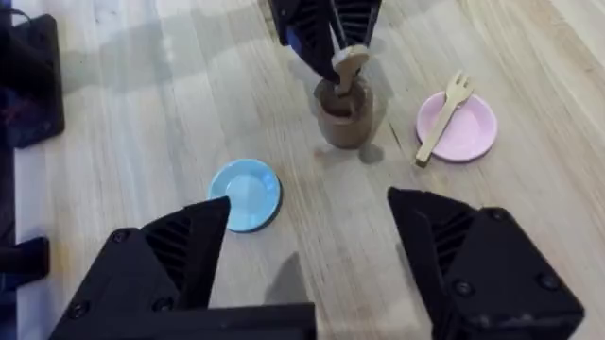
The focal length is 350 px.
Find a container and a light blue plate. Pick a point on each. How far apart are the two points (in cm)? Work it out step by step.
Container: pixel (344, 115), depth ≈ 33.3 cm
Light blue plate: pixel (245, 193), depth ≈ 37.3 cm
Gap across the image ≈ 12.9 cm
Depth gap = 37.3 − 33.3 = 4.0 cm
Distance = √(gap across the image² + depth gap²) = √(12.9² + 4.0²) = 13.5 cm
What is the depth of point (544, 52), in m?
0.379
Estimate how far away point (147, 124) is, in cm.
42.6
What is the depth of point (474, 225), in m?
0.127
